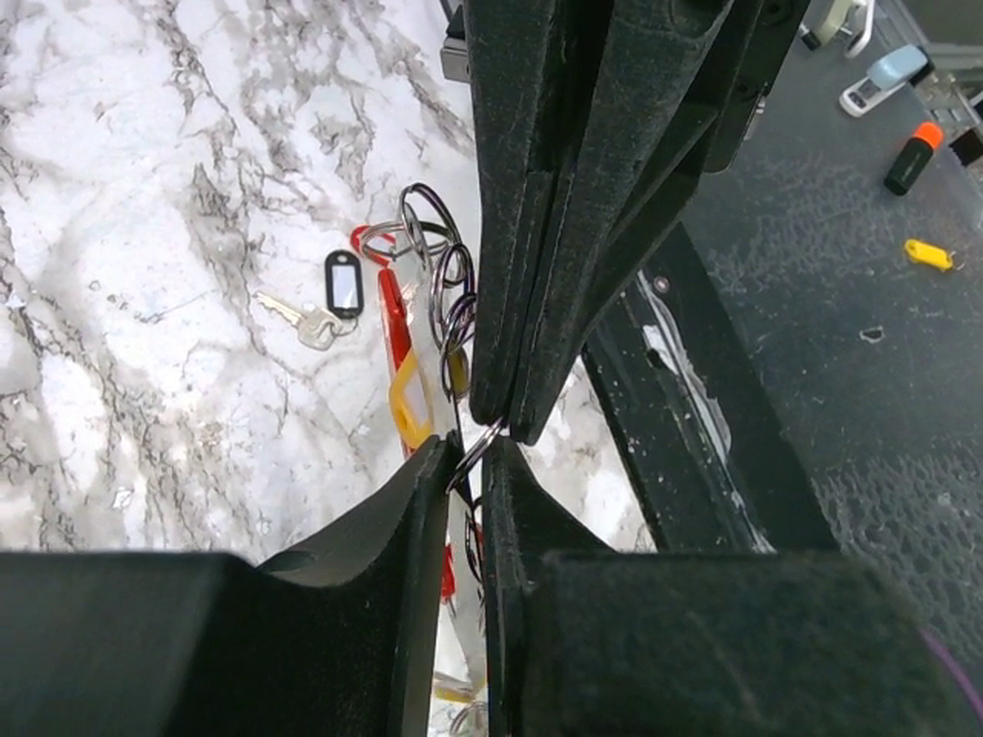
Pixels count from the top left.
**Question:** what's the x/y/z offset of the black tag from the fingertips in cm? camera axes: x forward, y left, z up
**Answer:** (22.1, 8.8, 7.5)

**Question:** Where does the silver key lie, in cm, relative to the point between the gripper's closed fingertips? Use camera axes x forward, y left, z up.
**Answer:** (20.7, 10.9, 5.3)

